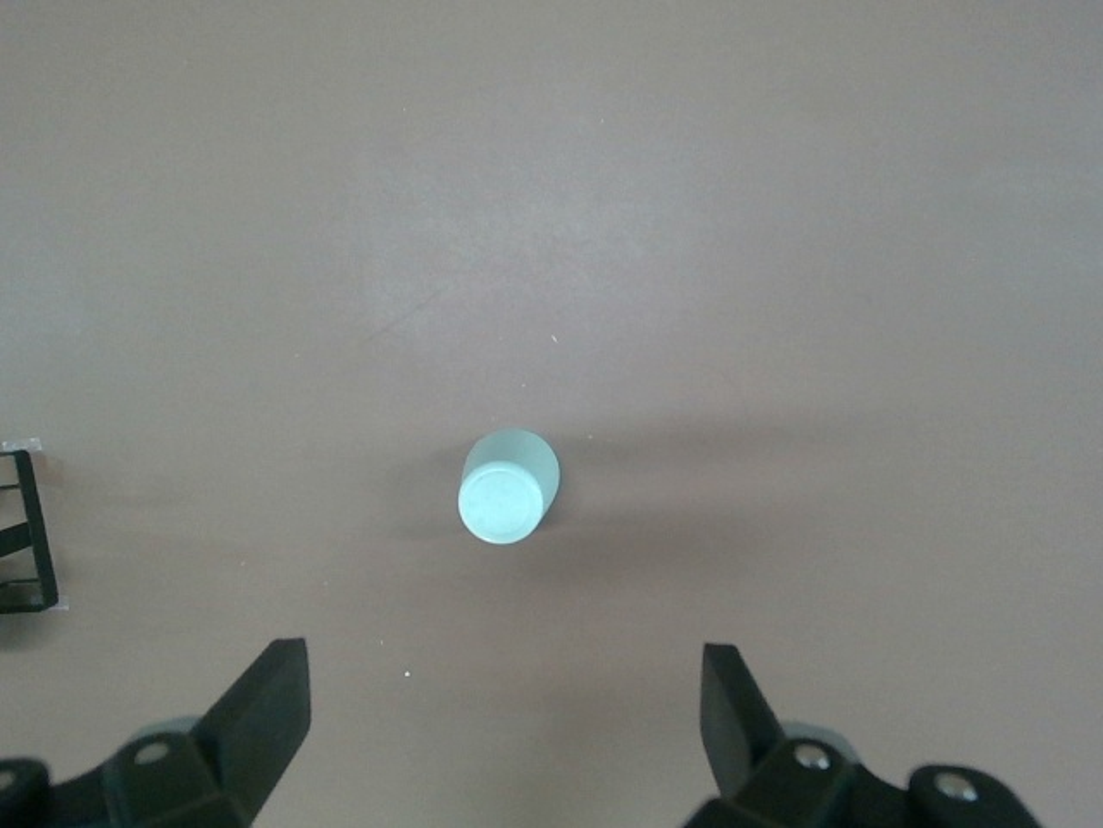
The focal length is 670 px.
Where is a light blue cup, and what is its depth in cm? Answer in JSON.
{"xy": [510, 470], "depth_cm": 43.1}
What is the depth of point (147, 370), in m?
0.52
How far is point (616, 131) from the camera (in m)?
0.48
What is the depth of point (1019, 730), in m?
0.54
